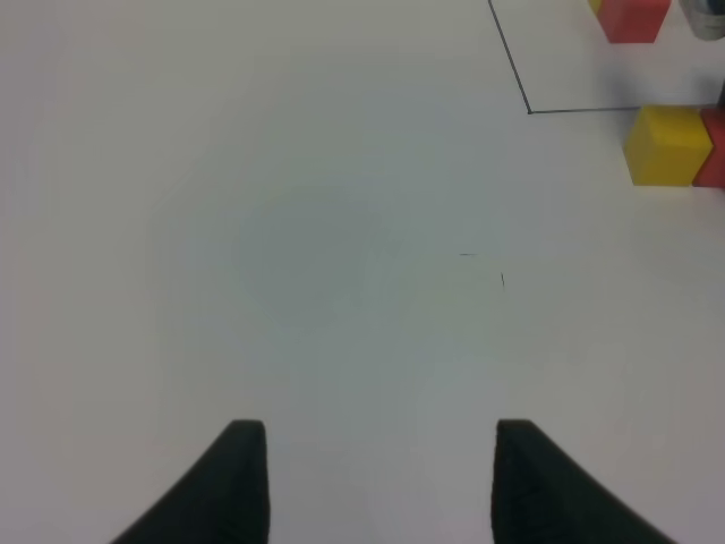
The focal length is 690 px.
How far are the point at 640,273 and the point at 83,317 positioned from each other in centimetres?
28.2

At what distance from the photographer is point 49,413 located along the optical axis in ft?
0.99

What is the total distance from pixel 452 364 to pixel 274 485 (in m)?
0.10

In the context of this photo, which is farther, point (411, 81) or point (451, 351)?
point (411, 81)

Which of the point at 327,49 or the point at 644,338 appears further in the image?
the point at 327,49

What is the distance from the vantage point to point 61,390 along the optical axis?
310 millimetres

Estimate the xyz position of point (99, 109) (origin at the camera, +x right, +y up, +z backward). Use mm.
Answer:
(-167, 101, -444)

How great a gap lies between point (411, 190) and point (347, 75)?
0.12m

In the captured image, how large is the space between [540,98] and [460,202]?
11.8cm

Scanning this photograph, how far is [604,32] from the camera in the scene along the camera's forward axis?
1.690 feet

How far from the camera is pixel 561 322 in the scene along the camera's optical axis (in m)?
0.34

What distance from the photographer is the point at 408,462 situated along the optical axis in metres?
0.29

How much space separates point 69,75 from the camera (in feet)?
1.54

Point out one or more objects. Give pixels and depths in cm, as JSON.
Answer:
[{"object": "yellow cube", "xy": [670, 145], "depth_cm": 38.6}]

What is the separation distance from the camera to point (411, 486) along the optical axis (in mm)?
283

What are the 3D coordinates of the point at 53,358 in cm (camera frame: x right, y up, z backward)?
(-14.2, -4.2, -32.1)

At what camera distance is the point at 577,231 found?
0.38 m
